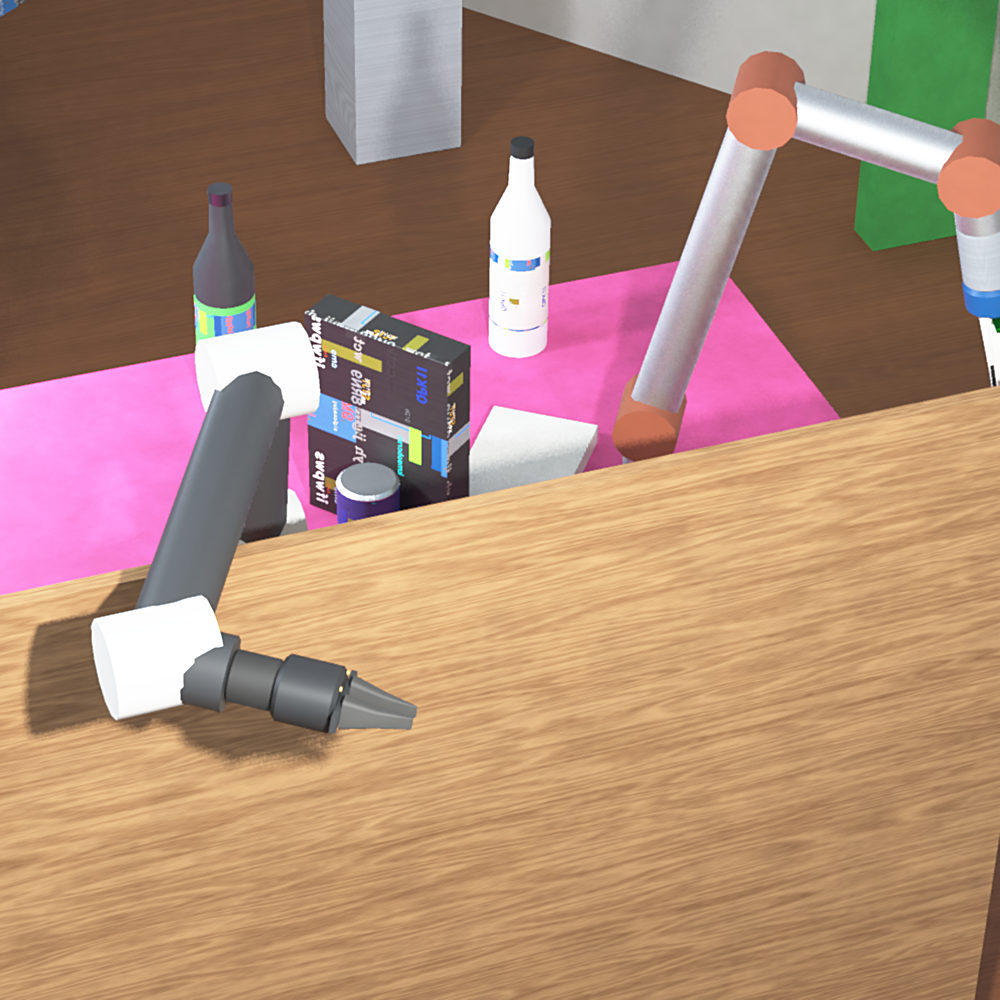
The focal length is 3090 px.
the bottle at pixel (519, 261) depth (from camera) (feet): 12.9
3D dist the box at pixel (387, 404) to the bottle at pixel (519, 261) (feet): 1.4
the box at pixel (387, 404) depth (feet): 11.8
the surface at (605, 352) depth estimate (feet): 13.3
